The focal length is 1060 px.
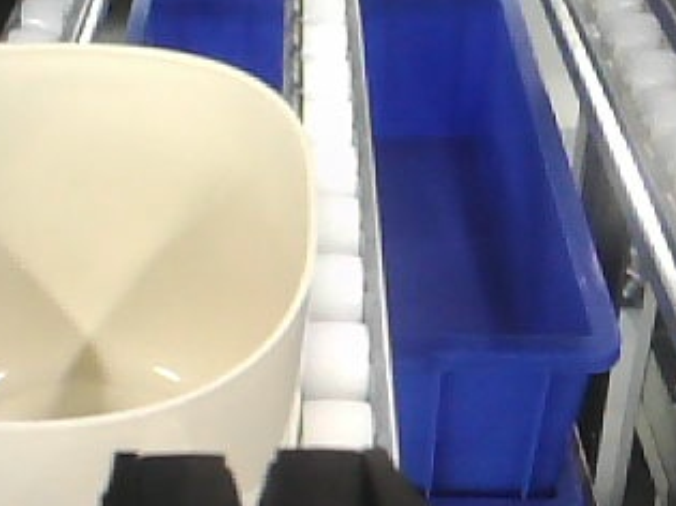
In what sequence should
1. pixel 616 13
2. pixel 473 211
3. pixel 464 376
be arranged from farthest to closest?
pixel 473 211
pixel 464 376
pixel 616 13

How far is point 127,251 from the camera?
0.318m

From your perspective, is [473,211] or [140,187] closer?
[140,187]

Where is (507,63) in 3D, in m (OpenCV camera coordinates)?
(0.146, -0.164, 0.929)

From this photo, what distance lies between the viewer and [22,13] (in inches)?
20.93

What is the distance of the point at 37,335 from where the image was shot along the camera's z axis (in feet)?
1.088

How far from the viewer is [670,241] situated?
40.7cm

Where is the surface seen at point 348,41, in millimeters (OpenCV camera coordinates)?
(5, -102, 513)

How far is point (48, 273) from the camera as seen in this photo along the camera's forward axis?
1.043 ft

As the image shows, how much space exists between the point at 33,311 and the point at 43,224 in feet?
0.106

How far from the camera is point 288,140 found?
0.904 ft

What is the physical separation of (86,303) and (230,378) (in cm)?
11.7

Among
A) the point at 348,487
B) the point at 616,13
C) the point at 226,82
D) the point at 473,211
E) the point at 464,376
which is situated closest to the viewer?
the point at 348,487

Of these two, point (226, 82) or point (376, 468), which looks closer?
point (376, 468)

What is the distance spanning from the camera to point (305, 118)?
0.457m

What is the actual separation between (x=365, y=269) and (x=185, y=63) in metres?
0.138

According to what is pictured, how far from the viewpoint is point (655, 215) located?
425 mm

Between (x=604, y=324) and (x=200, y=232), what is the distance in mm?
431

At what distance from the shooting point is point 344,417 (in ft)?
1.104

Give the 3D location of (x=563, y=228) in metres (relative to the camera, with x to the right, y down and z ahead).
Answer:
(0.156, -0.017, 0.754)

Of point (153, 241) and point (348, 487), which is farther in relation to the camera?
point (153, 241)

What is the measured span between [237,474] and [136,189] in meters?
0.099
